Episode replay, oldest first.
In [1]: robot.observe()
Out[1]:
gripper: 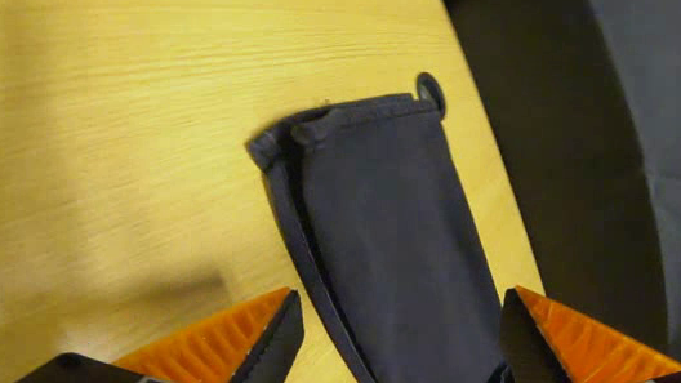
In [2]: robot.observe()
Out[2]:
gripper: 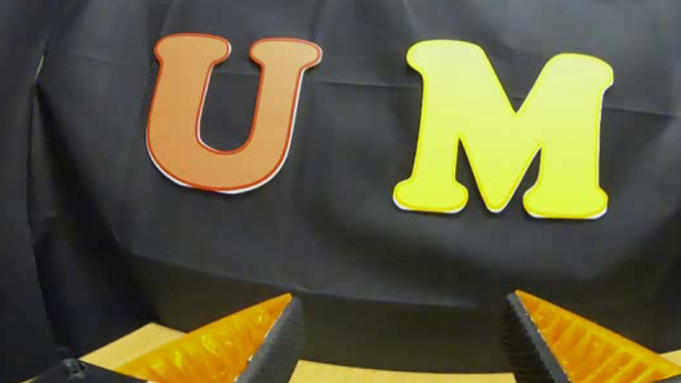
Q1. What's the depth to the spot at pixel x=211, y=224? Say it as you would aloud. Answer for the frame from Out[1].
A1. twenty-one centimetres

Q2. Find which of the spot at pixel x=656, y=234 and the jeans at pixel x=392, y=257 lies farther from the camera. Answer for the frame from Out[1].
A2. the spot at pixel x=656, y=234

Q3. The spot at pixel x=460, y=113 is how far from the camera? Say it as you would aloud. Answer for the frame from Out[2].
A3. sixty-four centimetres

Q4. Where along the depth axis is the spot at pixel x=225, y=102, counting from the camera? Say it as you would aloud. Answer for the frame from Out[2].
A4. seventy-two centimetres

